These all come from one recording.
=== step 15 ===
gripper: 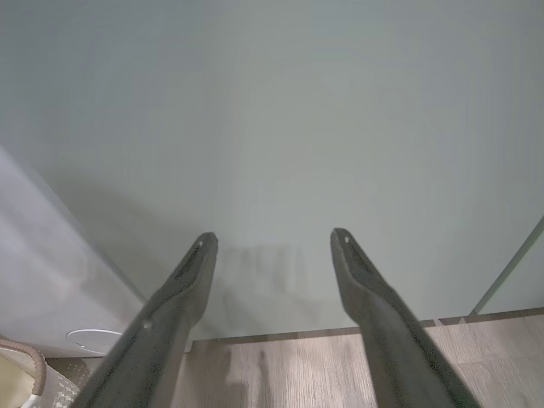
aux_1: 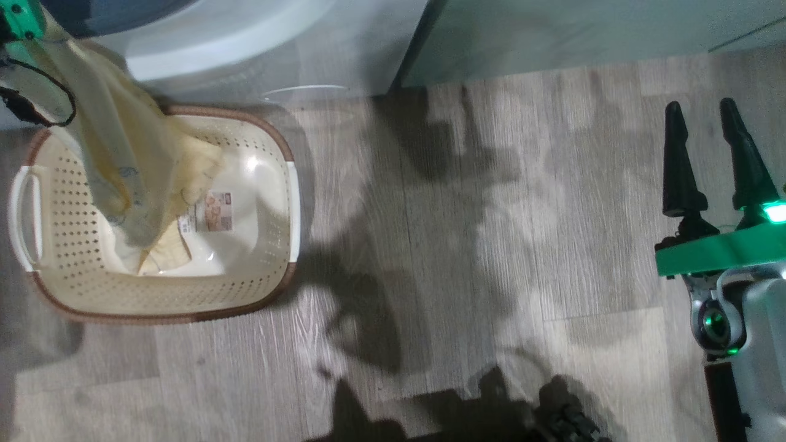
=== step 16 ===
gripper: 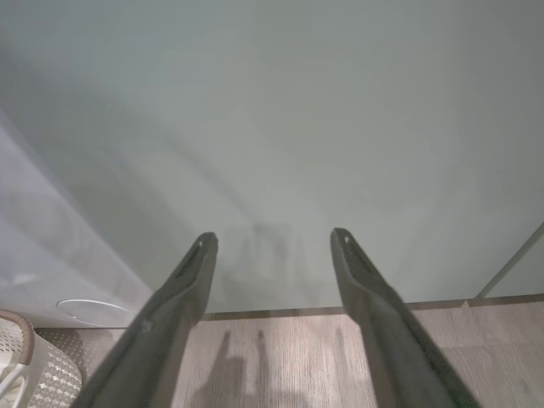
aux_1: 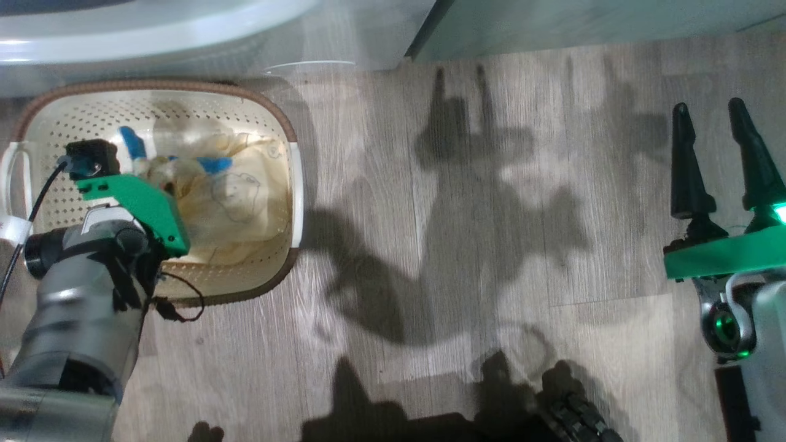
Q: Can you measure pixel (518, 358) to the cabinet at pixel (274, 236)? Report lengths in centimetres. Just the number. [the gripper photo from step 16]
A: 42.2
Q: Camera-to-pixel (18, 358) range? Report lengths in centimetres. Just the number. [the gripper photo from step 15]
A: 37.0
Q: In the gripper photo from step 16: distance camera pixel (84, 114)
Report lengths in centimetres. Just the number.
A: 16.2
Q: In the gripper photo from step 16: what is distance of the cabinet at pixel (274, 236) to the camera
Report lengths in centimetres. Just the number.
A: 25.4
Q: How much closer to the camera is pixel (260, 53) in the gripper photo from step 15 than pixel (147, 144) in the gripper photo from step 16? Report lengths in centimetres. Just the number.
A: 3.6
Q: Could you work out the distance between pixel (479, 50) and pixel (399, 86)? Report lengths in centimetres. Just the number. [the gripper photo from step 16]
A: 4.2
